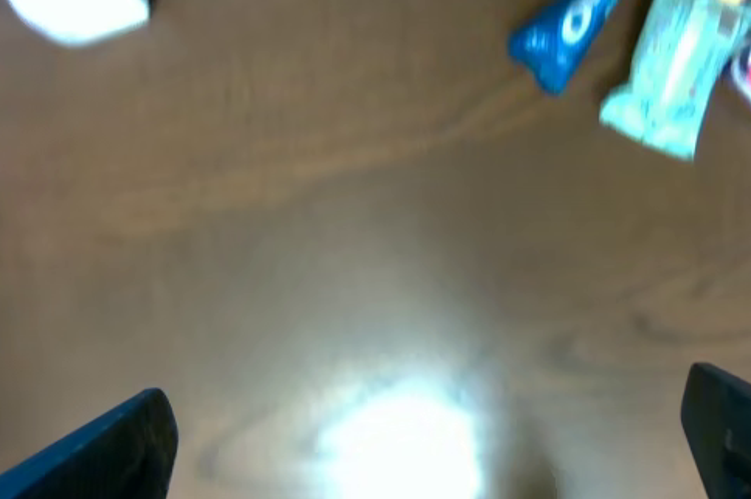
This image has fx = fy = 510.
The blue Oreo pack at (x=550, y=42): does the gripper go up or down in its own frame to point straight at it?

Up.

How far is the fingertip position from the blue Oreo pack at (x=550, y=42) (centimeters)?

Roughly 36.7 cm.

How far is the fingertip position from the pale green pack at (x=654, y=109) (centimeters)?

Roughly 37.6 cm.

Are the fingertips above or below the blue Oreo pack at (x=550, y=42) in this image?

Below.

